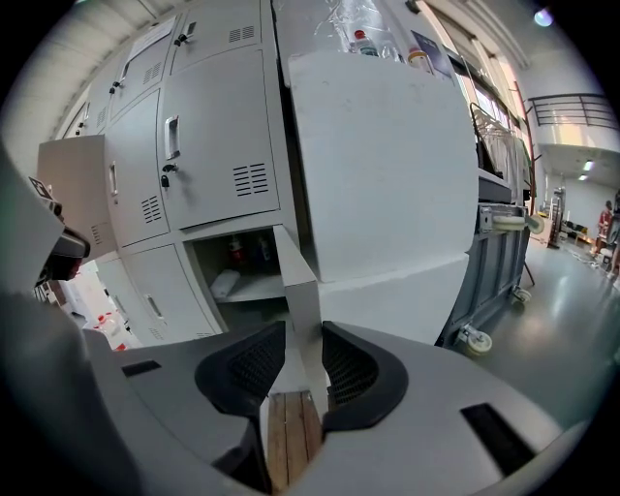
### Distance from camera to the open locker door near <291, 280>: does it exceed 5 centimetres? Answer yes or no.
Yes

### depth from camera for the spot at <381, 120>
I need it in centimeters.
21.1

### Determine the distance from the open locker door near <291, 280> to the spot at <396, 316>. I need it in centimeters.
39.2

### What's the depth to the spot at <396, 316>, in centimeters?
34.8

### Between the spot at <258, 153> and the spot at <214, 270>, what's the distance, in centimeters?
41.6

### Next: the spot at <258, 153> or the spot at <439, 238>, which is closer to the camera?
spot at <258, 153>

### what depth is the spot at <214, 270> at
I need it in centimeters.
46.9

